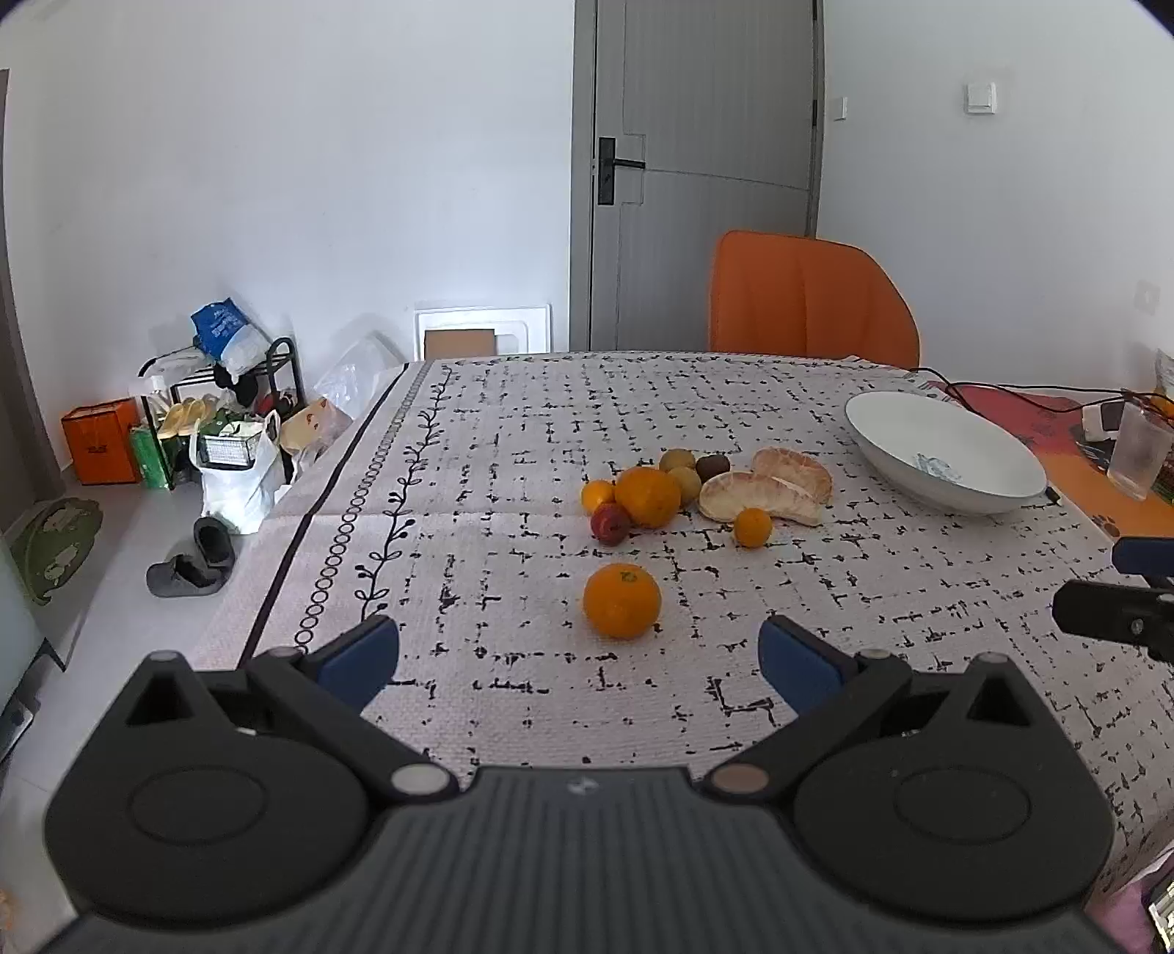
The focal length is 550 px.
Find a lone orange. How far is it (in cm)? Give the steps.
Pixel: (622, 599)
Edges: (581, 602), (661, 602)
Size in the image = 661 - 581 = 80 px
True size ≈ 3.9 cm
Depth = focal length · true size / size in the image = 550 · 3.9 / 80 = 26.8 cm
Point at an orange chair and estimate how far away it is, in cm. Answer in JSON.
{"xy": [808, 300], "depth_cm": 92.9}
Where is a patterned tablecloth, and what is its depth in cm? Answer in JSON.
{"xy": [514, 469], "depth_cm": 39.8}
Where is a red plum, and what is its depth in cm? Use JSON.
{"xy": [611, 522], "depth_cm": 32.6}
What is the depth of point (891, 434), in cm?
45.9
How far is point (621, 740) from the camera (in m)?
0.21
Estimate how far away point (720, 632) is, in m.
0.27
